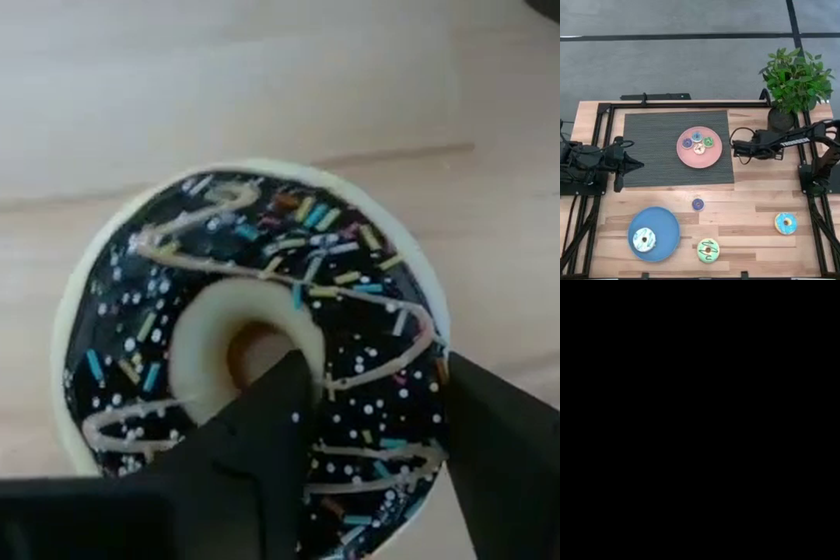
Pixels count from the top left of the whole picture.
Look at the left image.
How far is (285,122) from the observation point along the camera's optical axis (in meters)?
0.130

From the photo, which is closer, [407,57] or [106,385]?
[106,385]

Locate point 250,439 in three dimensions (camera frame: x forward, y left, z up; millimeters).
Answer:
(67, 4, -21)

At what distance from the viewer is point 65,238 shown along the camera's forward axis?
0.127 metres

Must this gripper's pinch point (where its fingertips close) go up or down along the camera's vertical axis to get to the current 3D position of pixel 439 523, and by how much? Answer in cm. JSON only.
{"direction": "down", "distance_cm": 3.9}

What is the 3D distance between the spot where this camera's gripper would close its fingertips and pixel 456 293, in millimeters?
34

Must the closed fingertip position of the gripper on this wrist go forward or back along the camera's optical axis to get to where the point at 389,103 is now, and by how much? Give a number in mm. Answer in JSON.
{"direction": "forward", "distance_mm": 23}

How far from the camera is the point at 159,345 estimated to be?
96 mm

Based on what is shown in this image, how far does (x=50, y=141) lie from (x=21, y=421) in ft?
0.223

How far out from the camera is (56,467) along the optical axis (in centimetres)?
12.1

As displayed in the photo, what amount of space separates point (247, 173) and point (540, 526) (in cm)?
7.6

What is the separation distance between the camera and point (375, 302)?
9.1cm

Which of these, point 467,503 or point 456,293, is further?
point 456,293

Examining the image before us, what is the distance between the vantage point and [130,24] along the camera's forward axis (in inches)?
5.28

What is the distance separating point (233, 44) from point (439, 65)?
0.055 meters

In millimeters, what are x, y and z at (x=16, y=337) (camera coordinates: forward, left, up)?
(125, 62, -14)

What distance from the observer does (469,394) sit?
0.267ft

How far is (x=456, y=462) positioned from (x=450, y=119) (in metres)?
0.087

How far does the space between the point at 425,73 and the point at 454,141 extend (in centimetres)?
2.0

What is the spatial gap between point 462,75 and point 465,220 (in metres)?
0.040

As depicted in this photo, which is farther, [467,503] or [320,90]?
[320,90]

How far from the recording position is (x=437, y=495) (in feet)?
0.388

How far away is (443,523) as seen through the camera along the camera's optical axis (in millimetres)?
117

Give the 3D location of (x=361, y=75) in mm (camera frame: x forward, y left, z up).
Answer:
(132, -22, 54)

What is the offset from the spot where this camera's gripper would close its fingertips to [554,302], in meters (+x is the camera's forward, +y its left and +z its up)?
(0.016, -0.050, 0.014)
